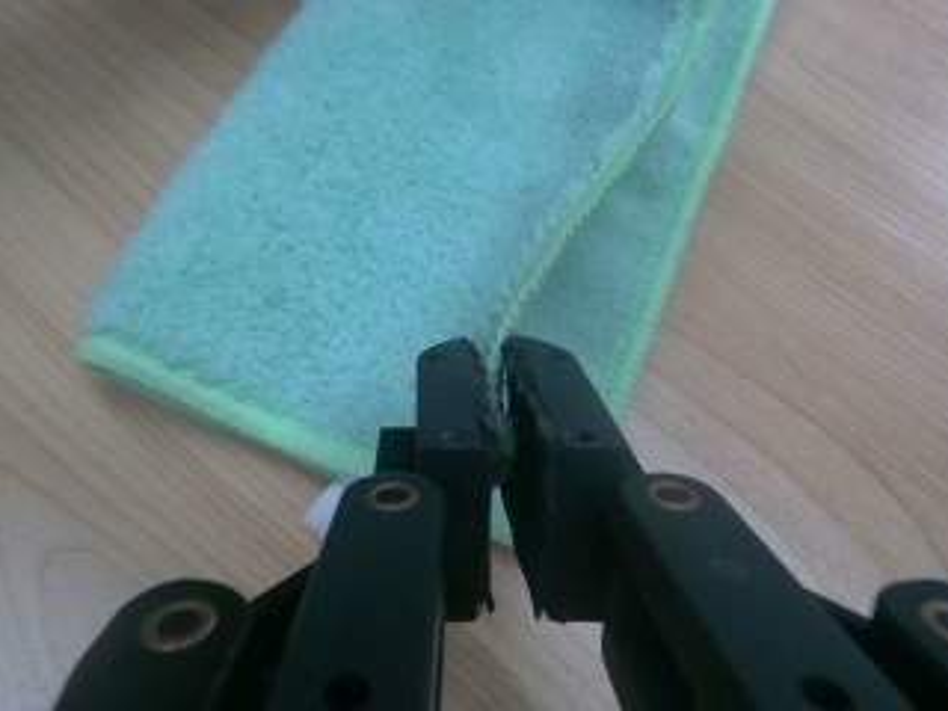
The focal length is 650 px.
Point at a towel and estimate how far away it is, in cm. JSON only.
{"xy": [436, 185], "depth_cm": 17.2}
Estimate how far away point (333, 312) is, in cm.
15.9
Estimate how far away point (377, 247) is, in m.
0.165
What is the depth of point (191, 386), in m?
0.153
